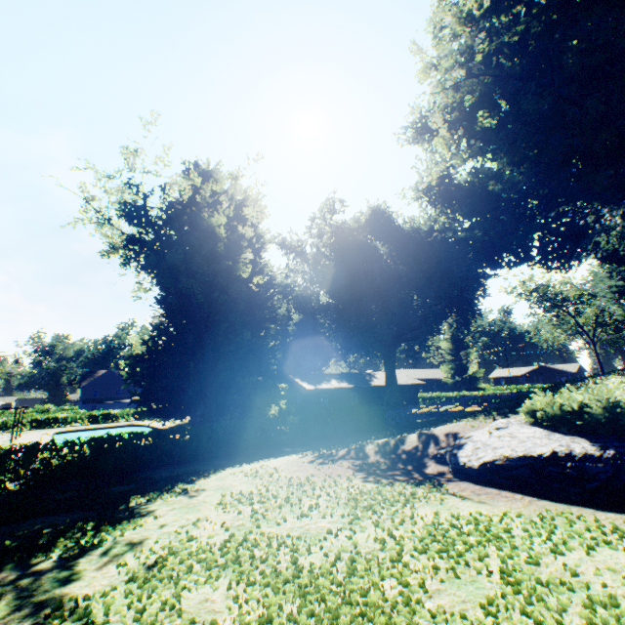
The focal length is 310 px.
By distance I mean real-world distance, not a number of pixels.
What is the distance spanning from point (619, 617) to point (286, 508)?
5.41 metres

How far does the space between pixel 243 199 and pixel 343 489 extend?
30.1m

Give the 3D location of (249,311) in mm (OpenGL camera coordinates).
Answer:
(-5631, 131, -27938)

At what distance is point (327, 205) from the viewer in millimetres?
40406

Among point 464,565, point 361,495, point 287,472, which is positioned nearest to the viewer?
point 464,565

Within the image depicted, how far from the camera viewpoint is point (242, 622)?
136 inches

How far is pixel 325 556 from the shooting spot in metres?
4.86

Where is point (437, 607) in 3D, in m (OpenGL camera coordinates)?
(1.43, -3.38, -3.57)

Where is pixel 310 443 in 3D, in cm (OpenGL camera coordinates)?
(-16, -858, -2041)

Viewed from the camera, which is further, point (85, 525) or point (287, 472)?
point (287, 472)

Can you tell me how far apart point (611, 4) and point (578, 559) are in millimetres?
22206

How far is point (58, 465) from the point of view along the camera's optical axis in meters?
13.2

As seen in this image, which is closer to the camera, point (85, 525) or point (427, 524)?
point (427, 524)

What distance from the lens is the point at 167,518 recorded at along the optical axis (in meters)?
6.73

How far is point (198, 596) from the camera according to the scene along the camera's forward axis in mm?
4043

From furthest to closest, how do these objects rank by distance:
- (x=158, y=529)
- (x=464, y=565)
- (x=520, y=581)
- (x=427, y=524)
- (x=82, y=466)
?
(x=82, y=466) → (x=158, y=529) → (x=427, y=524) → (x=464, y=565) → (x=520, y=581)

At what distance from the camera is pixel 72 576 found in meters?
4.60

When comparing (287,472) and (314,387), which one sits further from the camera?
(314,387)

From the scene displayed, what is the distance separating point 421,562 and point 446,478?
179 inches

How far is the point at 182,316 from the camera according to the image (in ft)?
80.4

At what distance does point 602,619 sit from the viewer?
3.26 m

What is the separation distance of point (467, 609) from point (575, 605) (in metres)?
1.22

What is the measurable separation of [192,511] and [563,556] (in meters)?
6.91
